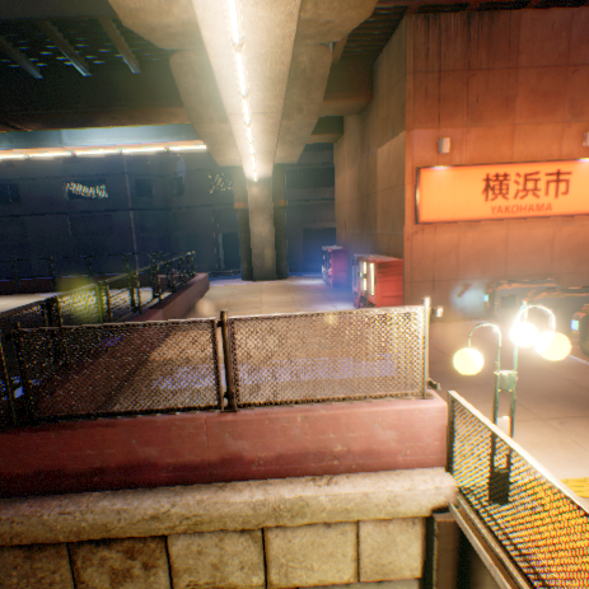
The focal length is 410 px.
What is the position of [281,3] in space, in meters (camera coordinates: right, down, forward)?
(-0.19, -3.97, 5.78)

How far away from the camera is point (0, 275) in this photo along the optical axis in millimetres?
39691

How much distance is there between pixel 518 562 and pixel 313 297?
15.7 metres

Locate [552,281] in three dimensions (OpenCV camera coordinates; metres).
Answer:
(7.91, -0.35, 12.93)

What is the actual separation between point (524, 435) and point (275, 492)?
385cm

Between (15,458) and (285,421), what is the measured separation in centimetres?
335

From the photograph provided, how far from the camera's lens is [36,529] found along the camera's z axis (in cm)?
454

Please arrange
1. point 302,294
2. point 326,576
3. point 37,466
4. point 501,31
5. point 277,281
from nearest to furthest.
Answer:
point 37,466 → point 326,576 → point 501,31 → point 302,294 → point 277,281

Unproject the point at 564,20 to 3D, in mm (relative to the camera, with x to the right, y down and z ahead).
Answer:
(7584, -7687, 12260)

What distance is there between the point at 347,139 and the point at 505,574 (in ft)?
62.3

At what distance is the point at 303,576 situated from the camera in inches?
201

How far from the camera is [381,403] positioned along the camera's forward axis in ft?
16.9

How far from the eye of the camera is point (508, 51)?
12262mm

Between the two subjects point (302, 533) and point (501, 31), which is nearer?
point (302, 533)

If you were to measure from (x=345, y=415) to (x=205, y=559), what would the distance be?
8.37 ft

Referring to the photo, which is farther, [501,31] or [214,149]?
[214,149]

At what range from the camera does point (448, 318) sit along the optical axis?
13348 mm

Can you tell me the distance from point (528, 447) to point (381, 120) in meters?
12.1

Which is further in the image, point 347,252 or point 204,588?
point 347,252

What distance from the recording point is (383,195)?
48.3 ft

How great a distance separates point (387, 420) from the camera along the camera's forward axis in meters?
5.07

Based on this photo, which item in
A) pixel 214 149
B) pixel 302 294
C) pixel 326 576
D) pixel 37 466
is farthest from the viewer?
pixel 302 294

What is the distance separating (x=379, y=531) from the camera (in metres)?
5.07
